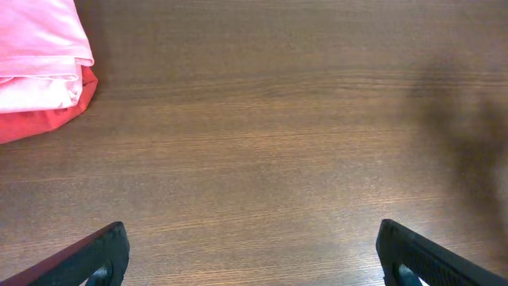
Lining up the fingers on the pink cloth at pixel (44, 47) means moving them 258 millimeters left and 40 millimeters up.
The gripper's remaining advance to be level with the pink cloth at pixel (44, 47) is 262 millimeters.
